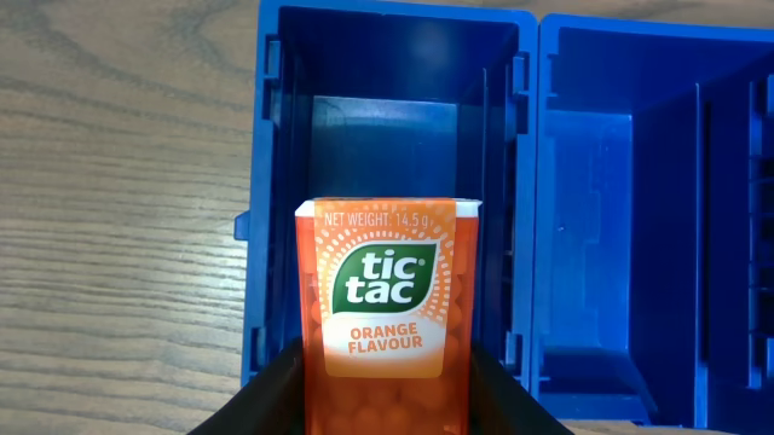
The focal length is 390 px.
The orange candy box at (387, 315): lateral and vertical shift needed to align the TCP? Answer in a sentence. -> The alignment correction needed for the orange candy box at (387, 315) in the tool frame is 0.002 m right and 0.022 m up.
